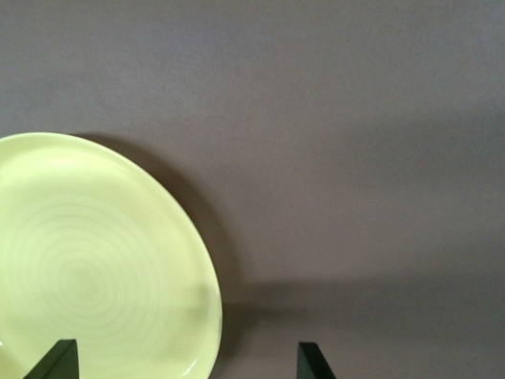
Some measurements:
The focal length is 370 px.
What left/right and up/down correction puts the yellow plate at (56, 240) dead ahead of the jaws? [centimeters] Tell me briefly. Answer: Adjust 8.2 cm left and 3.9 cm up.
Advance the TCP 3 cm along its approach direction: would it remain short of the yellow plate at (56, 240)? Answer: Yep
